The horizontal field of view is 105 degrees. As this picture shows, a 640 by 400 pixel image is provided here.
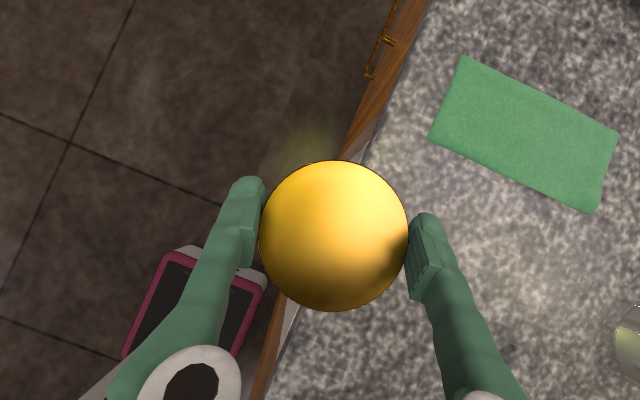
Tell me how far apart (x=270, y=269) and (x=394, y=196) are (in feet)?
0.238

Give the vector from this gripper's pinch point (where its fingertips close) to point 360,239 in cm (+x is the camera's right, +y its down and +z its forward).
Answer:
(1.2, 1.0, -0.8)

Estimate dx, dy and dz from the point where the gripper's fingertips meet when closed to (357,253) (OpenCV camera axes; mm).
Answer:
(11, 17, -8)

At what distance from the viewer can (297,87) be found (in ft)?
3.795

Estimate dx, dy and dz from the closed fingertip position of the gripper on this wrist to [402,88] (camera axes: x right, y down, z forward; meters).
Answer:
(0.079, -0.129, 0.130)

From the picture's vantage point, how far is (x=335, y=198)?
0.414 feet

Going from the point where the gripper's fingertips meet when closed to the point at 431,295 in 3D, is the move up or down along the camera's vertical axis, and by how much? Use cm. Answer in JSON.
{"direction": "down", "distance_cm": 2.8}

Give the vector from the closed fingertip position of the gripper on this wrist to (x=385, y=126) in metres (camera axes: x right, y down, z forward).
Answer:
(0.061, -0.088, 0.129)

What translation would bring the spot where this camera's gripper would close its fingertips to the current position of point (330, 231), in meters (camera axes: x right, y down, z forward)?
(-0.003, 0.006, -0.009)

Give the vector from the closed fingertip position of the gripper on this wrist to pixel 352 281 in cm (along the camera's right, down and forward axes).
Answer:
(0.8, 3.1, -0.9)

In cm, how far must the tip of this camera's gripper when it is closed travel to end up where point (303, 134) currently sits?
107.3

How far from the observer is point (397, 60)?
1.446 ft

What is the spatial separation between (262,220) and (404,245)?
73 millimetres

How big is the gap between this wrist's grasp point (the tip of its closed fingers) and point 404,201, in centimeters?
15.3

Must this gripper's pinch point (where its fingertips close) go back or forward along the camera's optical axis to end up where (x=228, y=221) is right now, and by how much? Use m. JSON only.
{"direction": "back", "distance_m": 0.036}

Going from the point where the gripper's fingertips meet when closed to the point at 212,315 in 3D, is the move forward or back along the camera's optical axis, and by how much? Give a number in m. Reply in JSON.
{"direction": "back", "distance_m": 0.071}

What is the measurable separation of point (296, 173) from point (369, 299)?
74 mm

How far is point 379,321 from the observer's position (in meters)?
0.263

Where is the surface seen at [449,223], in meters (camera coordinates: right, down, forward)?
(0.139, 0.025, 0.268)

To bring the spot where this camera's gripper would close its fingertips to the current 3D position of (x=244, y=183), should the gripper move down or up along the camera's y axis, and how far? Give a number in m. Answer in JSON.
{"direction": "up", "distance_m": 0.018}
